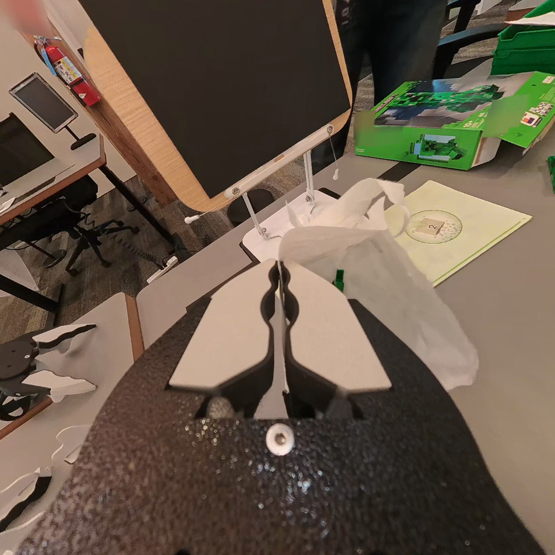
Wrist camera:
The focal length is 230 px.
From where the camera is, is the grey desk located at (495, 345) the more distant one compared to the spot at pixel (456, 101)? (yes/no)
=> no
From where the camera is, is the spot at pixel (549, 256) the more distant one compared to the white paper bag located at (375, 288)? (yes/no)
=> yes
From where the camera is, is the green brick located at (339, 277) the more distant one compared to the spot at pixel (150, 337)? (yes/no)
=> no
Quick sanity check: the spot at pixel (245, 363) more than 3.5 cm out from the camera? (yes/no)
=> yes
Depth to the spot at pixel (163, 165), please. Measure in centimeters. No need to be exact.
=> about 33 cm
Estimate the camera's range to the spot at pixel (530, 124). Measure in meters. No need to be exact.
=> about 0.39 m
